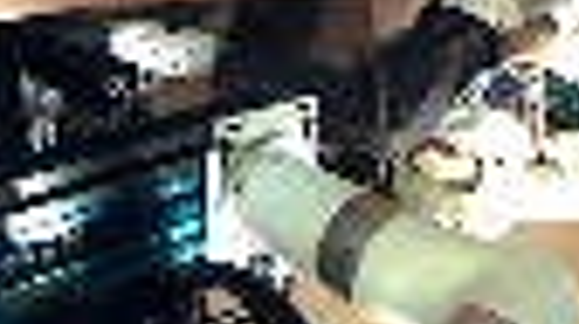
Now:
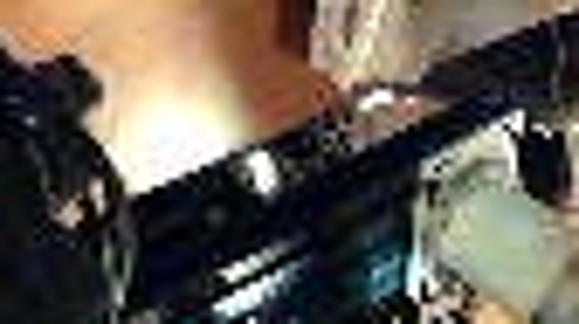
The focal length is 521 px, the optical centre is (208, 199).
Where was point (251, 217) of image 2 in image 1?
[36, 147]
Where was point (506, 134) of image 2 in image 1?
[300, 114]
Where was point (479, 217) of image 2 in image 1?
[269, 178]
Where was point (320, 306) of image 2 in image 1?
[111, 256]
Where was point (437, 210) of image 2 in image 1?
[230, 170]
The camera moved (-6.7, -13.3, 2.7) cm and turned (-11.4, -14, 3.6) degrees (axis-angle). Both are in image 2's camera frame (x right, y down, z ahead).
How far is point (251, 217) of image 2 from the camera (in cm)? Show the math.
Match in image 1: (36, 147)
Lens distortion: small
With the camera's turn undone = (36, 147) rotated by (11.4, 14, -3.6) degrees = (160, 51)
Parallax in y = 51 - 217 = -166 px
Pixels from centre = 51 - 199 = -148 px
Depth = (focal length * move down - pixels from centre * move ahead) / parallax = (521 * (-13.3) - (-148) * 2.7) / (-166) = (-6929.3 - (-399.6)) / (-166) = -6529.7 / (-166) = 39.3 cm
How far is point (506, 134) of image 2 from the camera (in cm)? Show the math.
Match in image 1: (300, 114)
Lens distortion: too large to triangulate
Depth ~ 42.4 cm
